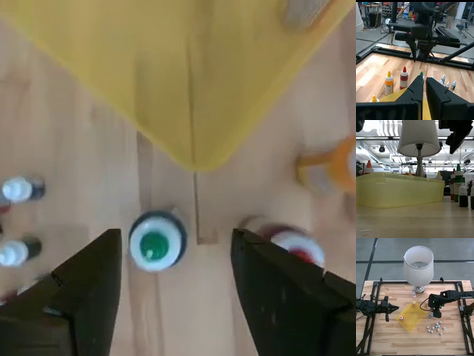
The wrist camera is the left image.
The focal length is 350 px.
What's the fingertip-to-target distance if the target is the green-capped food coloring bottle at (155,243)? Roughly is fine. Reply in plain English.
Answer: The distance separating the green-capped food coloring bottle at (155,243) from the fingertips is 7 cm.
